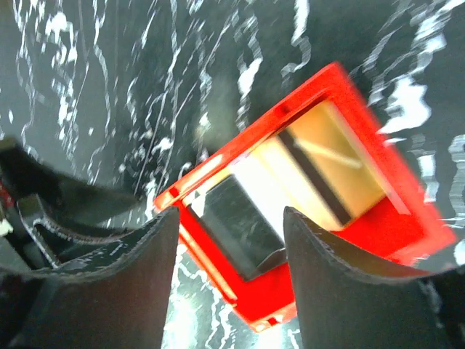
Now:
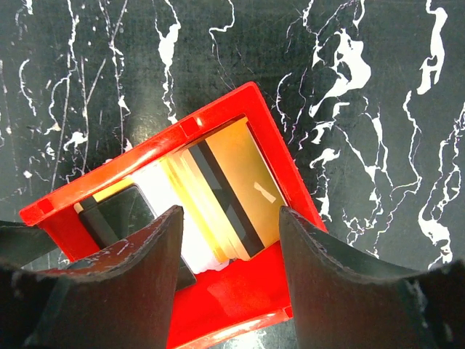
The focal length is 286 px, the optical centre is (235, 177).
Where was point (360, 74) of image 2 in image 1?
[417, 114]
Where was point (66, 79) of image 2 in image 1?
[163, 96]
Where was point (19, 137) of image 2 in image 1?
[120, 139]
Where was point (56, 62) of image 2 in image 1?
[156, 83]
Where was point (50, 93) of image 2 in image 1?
[149, 106]
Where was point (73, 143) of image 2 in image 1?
[159, 148]
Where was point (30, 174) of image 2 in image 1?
[123, 168]
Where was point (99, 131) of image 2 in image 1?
[182, 140]
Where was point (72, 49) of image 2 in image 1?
[171, 73]
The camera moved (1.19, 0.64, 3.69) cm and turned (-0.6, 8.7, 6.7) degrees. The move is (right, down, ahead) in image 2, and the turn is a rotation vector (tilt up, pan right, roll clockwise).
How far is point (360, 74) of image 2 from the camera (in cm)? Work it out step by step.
Same point in image 1: (417, 114)
Lens distortion: small
Corrected for the turn = (417, 114) rotated by (0.6, -8.7, -6.7) degrees = (354, 99)
Parallax in y = 99 − 74 = 25 px
Pixels from centre = 99 − 177 = -78 px
Depth = (focal length × move down − pixels from centre × move ahead) ÷ parallax = (286 × 0.64 − (-78) × 3.69) ÷ 25 = (183.04 − (-287.82)) ÷ 25 = 470.86 ÷ 25 = 18.8 cm
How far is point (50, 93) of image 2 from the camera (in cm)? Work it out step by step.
Same point in image 1: (149, 106)
Lens distortion: small
Corrected for the turn = (149, 106) rotated by (0.6, -8.7, -6.7) degrees = (90, 112)
Parallax in x = 90 − 50 = 40 px
Pixels from centre = 90 − 235 = -145 px
Depth = (focal length × move right − pixels from centre × move ahead) ÷ parallax = (286 × 1.19 − (-145) × 3.69) ÷ 40 = (340.34 − (-535.05)) ÷ 40 = 875.39 ÷ 40 = 21.9 cm
